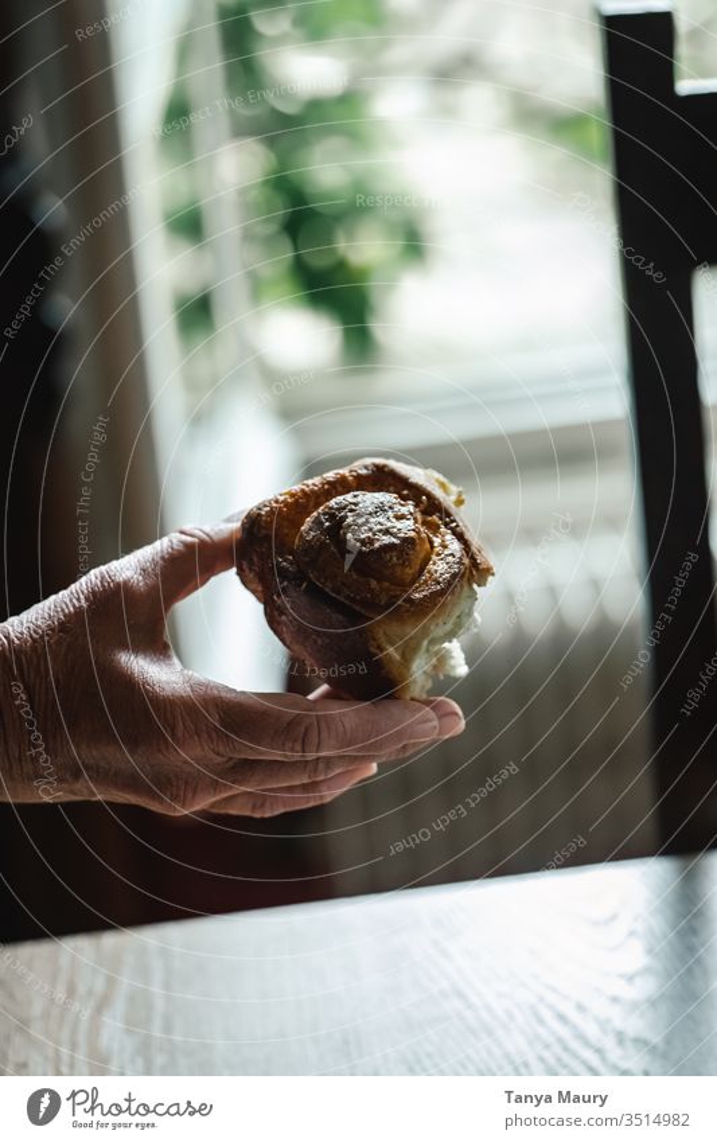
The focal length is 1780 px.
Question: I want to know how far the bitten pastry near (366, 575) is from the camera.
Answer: around 21.1 inches

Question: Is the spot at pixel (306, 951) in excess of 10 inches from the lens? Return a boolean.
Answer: true

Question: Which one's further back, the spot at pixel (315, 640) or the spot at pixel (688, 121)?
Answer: the spot at pixel (688, 121)

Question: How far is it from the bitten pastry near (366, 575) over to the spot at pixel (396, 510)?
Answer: around 0.9 inches

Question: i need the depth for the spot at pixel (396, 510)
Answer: around 21.3 inches

